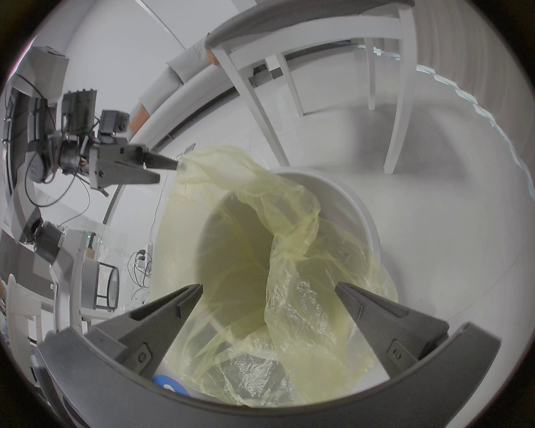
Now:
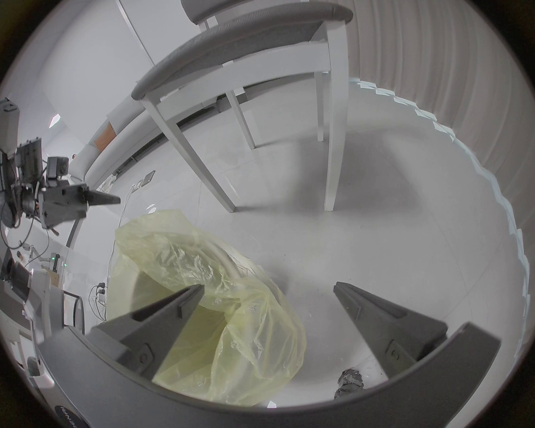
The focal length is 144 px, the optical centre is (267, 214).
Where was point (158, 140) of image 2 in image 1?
[193, 117]
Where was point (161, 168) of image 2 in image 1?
[202, 141]
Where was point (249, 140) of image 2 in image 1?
[299, 107]
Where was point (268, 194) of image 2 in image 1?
[325, 156]
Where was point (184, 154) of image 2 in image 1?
[251, 105]
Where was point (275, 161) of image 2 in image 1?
[328, 127]
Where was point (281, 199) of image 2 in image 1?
[339, 161]
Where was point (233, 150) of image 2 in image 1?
[280, 118]
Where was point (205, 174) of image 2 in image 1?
[269, 129]
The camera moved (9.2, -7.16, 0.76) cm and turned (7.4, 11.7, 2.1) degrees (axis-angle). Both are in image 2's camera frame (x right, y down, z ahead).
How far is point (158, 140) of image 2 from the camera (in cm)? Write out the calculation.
In image 1: (193, 117)
Lens distortion: too large to triangulate
Estimated depth ~ 139.2 cm
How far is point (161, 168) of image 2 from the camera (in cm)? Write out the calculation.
In image 1: (202, 141)
Lens distortion: too large to triangulate
Estimated depth ~ 94.3 cm
